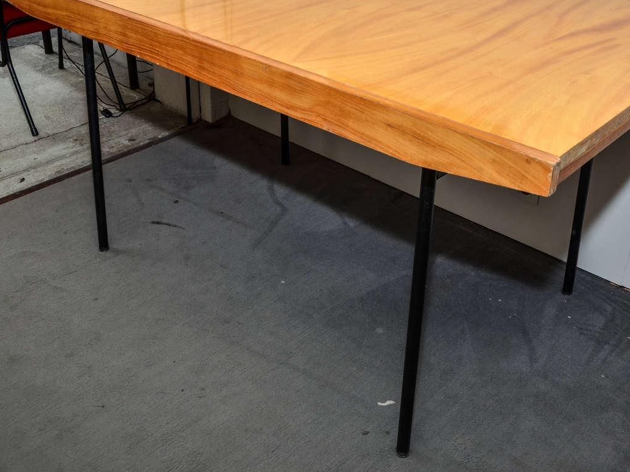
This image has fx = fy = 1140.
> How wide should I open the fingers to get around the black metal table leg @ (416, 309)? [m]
approximately 0.03 meters
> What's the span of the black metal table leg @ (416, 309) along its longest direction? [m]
approximately 0.63 meters
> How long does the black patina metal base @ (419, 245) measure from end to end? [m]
approximately 1.14 meters
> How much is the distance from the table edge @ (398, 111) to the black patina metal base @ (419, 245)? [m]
approximately 0.36 meters
